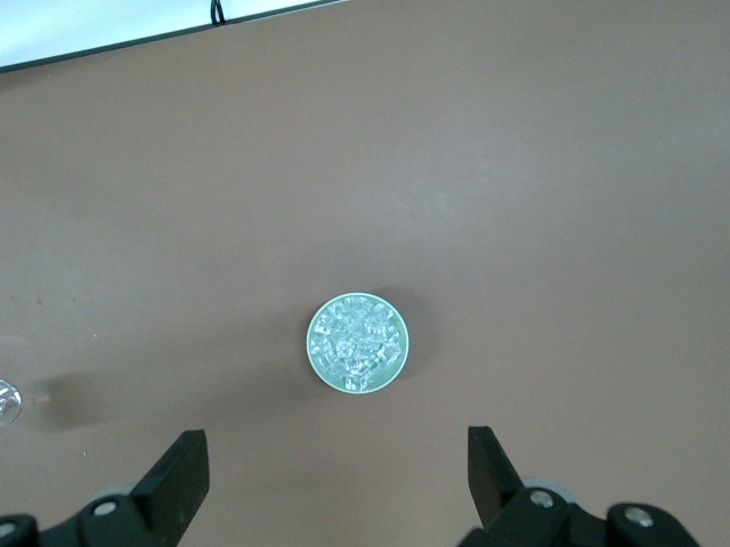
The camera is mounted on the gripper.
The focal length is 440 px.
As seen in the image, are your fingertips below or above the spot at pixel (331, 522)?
above
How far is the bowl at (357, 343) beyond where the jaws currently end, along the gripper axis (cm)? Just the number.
43.0
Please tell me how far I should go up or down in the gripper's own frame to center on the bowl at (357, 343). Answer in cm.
8.3 down
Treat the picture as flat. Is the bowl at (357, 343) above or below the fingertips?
above
